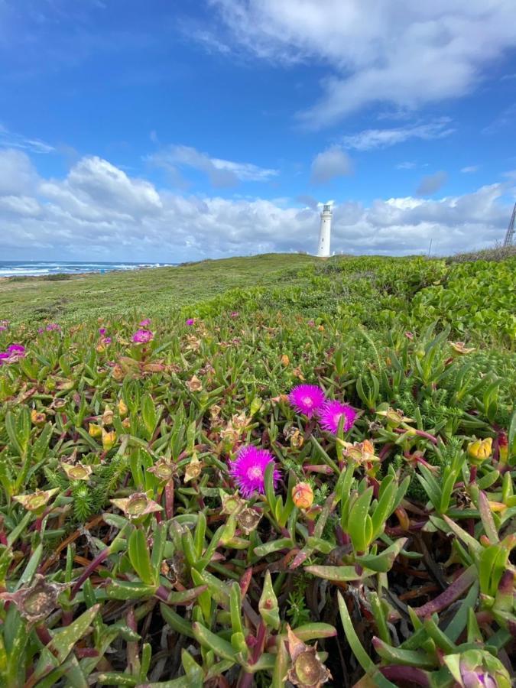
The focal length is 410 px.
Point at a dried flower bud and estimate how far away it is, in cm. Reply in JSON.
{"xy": [137, 505], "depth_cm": 33.9}
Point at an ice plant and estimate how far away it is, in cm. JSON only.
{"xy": [252, 470], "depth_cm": 42.5}
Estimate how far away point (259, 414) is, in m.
0.598
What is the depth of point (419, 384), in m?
0.596
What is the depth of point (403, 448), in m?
0.480
